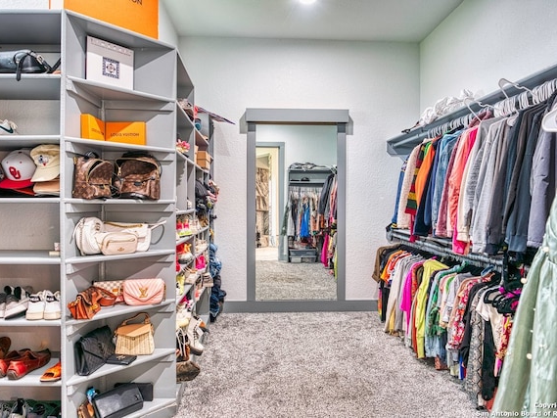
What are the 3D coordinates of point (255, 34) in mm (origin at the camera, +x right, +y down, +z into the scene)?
(-244, -1807, 3502)

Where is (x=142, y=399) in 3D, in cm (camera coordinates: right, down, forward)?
(-73, 102, 180)

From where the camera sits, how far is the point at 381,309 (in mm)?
3283

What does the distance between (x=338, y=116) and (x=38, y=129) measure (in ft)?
8.80

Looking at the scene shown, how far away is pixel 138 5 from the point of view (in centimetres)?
187

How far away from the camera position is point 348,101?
144 inches

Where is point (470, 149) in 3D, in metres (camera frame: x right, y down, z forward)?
(1.18, -0.37, 2.09)

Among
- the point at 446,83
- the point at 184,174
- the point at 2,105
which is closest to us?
the point at 2,105

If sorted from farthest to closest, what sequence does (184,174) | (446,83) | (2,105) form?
(446,83)
(184,174)
(2,105)

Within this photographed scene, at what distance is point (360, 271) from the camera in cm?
371

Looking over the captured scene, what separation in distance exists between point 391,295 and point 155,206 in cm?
211

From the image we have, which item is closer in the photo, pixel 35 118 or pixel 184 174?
pixel 35 118

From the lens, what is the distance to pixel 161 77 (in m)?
1.89

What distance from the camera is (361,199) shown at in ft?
12.1

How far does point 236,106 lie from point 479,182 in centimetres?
249

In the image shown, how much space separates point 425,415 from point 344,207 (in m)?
2.13

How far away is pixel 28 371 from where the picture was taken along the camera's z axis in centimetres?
161

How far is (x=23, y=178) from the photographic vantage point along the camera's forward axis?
1661 mm

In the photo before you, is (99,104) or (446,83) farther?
(446,83)

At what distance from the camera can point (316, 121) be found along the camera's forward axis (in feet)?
11.8

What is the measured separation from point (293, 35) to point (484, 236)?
2.78 m

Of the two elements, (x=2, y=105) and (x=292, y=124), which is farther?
(x=292, y=124)

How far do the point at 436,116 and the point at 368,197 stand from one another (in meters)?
1.17
